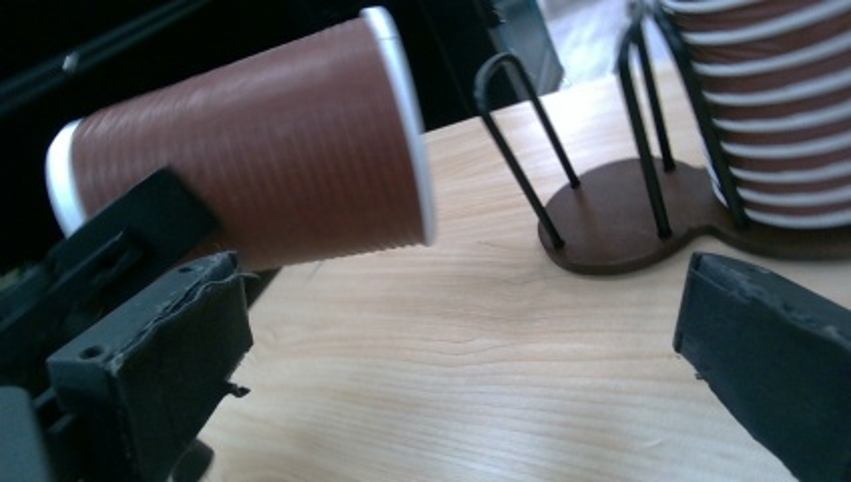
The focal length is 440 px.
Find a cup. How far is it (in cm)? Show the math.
Position in the image: (261, 159)
Edge pixels: (49, 188), (421, 122)
Apparent size = √((421 − 49)² + (188 − 122)²) = 378 px
Actual size ≈ 11.2 cm
Distance from the camera = focal length × actual size / apparent size = 440 × 11.2 / 378 = 13.0 cm
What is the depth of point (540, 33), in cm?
185.8
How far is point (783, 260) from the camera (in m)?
0.217
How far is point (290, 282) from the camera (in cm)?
49.8
